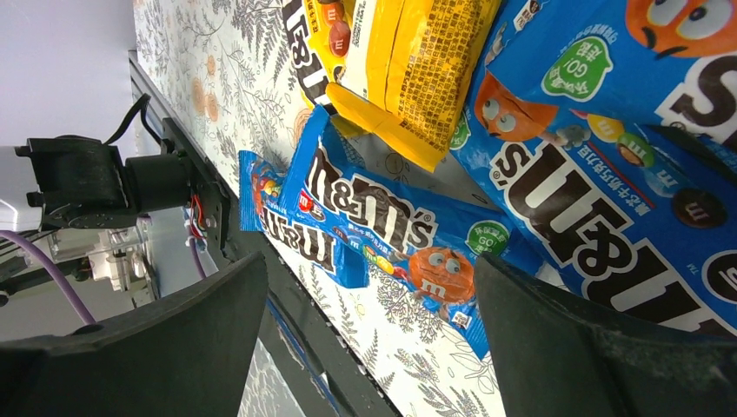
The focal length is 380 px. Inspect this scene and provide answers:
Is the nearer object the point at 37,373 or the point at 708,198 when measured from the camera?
the point at 37,373

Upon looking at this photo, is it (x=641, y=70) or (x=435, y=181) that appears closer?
(x=641, y=70)

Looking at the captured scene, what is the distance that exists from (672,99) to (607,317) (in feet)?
0.150

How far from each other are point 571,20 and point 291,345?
1.026 ft

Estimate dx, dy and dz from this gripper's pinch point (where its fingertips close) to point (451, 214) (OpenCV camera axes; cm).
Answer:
(3.3, -1.8, 0.1)

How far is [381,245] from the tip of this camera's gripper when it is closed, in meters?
0.026

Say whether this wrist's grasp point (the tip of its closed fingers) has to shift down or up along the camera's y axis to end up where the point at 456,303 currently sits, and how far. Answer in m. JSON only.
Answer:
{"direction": "down", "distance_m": 0.022}

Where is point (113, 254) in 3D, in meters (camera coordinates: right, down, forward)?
(-0.846, 0.135, 1.216)

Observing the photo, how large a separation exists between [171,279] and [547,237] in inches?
28.13

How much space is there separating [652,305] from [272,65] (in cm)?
25.5

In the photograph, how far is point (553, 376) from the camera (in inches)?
3.27

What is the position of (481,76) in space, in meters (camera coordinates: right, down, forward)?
(0.039, -0.049, 0.134)

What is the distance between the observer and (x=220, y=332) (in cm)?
10.3

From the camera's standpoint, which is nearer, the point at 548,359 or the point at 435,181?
the point at 548,359

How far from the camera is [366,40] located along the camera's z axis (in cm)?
14.0

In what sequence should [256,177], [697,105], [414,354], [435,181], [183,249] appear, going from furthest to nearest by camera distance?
[183,249]
[256,177]
[414,354]
[435,181]
[697,105]

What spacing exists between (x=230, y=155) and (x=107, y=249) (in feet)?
3.469

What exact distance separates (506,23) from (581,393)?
112mm

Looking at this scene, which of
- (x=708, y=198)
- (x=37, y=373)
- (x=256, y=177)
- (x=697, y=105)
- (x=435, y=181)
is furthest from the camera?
(x=256, y=177)

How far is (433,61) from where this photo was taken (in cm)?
12.9

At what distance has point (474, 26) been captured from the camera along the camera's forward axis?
4.87 inches

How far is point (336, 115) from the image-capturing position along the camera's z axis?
0.188 meters

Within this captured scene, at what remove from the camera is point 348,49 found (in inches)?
6.52

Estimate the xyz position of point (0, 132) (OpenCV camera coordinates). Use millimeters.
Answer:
(-558, -121, 560)

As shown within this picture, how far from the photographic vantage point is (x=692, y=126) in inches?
2.78

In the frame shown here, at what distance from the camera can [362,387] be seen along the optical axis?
0.259m

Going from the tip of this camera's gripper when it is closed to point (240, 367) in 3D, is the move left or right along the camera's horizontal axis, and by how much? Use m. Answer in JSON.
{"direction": "left", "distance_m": 0.041}
